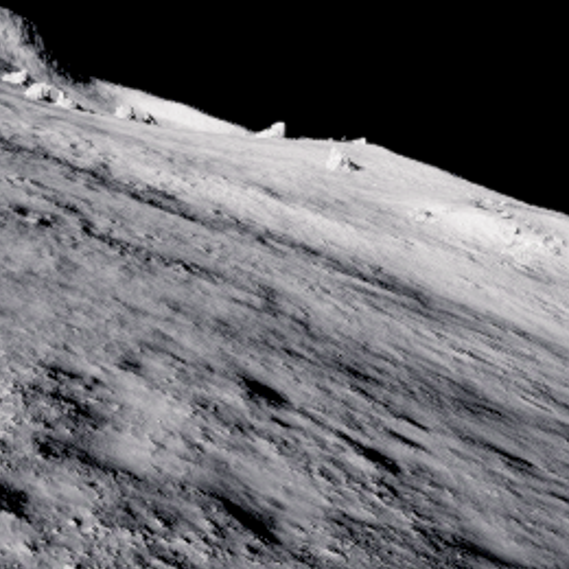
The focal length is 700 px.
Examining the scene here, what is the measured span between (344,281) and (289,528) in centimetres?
1996

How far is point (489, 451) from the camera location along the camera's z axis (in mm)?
10752

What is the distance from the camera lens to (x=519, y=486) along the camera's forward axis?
950cm

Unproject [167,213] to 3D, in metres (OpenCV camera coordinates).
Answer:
(-4.42, -2.81, 29.57)

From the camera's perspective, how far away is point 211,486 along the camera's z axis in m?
7.11

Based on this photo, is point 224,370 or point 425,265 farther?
point 425,265

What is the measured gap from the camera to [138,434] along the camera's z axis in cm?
790

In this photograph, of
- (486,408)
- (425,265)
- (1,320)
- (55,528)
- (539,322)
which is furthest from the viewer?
(425,265)

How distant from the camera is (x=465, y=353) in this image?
1905 centimetres

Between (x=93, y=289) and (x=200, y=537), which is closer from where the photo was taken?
(x=200, y=537)

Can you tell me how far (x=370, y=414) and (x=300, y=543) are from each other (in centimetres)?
478

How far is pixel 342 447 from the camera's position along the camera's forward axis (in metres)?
9.15

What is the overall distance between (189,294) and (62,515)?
10.1m

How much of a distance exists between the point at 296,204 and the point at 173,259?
3034cm

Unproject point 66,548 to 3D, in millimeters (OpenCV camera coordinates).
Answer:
(-1511, 1913, 5417)

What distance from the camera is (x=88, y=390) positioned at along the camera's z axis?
345 inches

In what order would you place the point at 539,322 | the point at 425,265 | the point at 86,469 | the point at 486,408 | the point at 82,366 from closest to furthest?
the point at 86,469 → the point at 82,366 → the point at 486,408 → the point at 539,322 → the point at 425,265

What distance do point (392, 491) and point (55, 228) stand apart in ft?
42.8

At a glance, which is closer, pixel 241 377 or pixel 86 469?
pixel 86 469

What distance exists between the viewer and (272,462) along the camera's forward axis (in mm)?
8074

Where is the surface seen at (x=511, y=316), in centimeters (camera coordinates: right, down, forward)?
(1091, 156, 3215)

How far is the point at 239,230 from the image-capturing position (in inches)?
1250

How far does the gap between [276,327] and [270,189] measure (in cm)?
3893
